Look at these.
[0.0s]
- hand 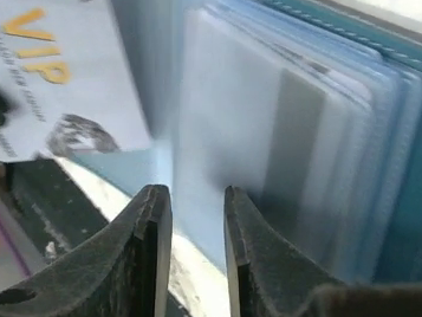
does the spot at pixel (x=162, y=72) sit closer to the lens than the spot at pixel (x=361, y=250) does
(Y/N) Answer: N.
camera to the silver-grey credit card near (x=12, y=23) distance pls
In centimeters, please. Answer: 12.9
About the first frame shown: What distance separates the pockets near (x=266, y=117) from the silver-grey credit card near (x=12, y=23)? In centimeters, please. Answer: 6.9
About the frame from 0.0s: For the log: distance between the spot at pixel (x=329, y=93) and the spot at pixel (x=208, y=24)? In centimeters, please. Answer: 3.8
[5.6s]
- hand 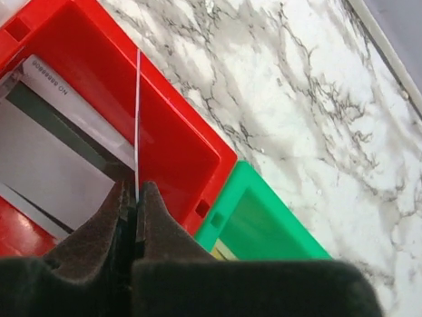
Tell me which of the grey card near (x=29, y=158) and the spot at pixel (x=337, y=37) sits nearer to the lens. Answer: grey card near (x=29, y=158)
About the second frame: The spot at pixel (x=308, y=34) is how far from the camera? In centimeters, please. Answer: 37.5
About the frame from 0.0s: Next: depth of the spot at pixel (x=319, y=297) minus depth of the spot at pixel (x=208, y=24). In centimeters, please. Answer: -9.3
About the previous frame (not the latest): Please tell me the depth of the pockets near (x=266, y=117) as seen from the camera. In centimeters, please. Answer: 12.6
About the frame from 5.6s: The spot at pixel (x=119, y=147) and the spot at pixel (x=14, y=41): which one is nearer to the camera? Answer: spot at pixel (x=14, y=41)
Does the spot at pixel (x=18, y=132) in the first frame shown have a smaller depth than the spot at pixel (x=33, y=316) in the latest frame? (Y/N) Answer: N.
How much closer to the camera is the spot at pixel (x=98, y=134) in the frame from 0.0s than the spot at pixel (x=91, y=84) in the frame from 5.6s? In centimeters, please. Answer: 3.4
